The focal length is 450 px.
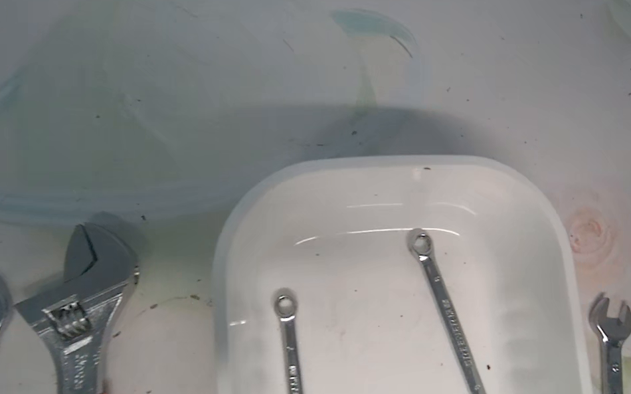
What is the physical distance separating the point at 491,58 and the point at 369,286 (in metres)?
0.163

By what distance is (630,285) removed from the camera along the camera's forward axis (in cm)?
25.3

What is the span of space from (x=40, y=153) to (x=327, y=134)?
0.152m

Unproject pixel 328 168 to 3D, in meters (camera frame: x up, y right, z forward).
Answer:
(0.010, 0.007, 0.205)

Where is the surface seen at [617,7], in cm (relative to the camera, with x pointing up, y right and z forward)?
(12.5, 21.3, 30.5)

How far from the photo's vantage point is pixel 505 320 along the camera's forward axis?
24.7 centimetres

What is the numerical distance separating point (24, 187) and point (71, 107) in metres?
0.047

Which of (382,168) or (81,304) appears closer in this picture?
(382,168)

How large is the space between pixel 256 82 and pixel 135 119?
69 mm

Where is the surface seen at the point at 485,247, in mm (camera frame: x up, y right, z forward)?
(-29, 104, 258)

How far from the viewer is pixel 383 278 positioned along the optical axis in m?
0.253

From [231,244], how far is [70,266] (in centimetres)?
10.3

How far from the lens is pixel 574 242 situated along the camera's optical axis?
26.1cm

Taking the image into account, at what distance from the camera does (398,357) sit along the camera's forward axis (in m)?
0.241

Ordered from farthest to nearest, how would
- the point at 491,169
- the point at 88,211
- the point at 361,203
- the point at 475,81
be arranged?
the point at 475,81
the point at 88,211
the point at 361,203
the point at 491,169

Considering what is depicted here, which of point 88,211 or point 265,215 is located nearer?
point 265,215

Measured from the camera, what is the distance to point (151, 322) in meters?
0.251

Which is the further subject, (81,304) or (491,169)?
(81,304)

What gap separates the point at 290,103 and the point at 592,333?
0.228 meters

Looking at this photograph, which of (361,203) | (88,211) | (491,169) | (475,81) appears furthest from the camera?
(475,81)

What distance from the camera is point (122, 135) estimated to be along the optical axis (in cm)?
27.9

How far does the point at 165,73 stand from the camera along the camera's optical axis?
0.290m

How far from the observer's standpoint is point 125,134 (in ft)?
0.917
